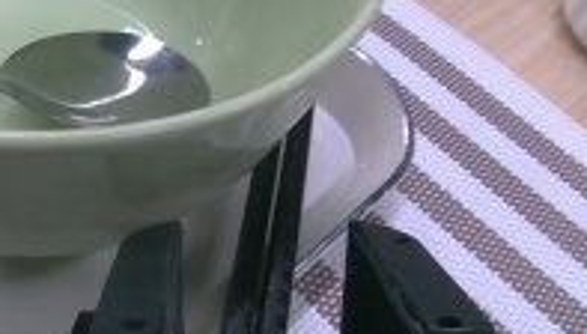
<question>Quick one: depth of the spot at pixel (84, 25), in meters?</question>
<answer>0.168</answer>
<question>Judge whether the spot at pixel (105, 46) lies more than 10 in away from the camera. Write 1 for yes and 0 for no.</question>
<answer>0</answer>
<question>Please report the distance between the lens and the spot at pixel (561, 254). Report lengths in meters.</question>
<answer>0.182</answer>
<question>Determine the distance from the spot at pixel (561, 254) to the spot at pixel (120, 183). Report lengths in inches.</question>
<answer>5.4</answer>
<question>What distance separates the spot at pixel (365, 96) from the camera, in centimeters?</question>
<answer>17.8</answer>
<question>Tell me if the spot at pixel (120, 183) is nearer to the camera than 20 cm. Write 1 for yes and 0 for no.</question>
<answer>1</answer>
